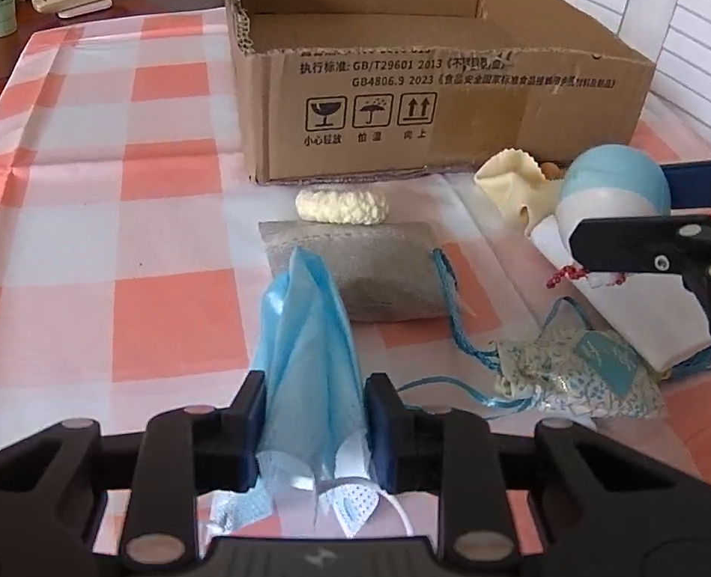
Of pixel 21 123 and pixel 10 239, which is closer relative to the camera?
pixel 10 239

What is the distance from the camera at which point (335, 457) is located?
127 mm

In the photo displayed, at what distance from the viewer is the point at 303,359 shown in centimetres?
13.5

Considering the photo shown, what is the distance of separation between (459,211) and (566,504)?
0.772 ft

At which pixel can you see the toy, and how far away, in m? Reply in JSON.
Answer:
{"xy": [615, 192], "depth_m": 0.179}

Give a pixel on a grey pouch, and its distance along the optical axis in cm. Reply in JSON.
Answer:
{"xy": [356, 267], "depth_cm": 23.2}

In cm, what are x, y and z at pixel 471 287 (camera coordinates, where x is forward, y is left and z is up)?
(26.0, -5.5, 0.0)

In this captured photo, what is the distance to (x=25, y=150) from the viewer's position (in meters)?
0.291

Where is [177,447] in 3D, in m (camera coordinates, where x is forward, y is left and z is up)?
(0.086, 0.029, -0.026)

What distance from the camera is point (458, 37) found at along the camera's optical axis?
17.80 inches

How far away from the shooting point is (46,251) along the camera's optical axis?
24.3 centimetres

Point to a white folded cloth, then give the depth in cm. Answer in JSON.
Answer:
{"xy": [649, 304], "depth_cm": 23.1}

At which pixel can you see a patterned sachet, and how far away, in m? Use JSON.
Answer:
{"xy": [574, 376], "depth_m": 0.199}

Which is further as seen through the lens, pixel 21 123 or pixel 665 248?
pixel 21 123

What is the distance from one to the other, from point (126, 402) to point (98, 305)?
5.3 cm

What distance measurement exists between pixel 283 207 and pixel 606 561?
251 millimetres

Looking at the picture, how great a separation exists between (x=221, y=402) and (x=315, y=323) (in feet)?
0.274

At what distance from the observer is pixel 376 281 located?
0.755 feet

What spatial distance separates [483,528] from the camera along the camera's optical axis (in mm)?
67

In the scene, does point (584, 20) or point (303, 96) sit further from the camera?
point (584, 20)

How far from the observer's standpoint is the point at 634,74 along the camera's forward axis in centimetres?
29.6

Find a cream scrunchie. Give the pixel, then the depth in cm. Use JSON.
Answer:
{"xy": [342, 205], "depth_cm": 24.6}

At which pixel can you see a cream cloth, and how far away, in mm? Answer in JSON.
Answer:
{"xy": [514, 177], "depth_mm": 271}
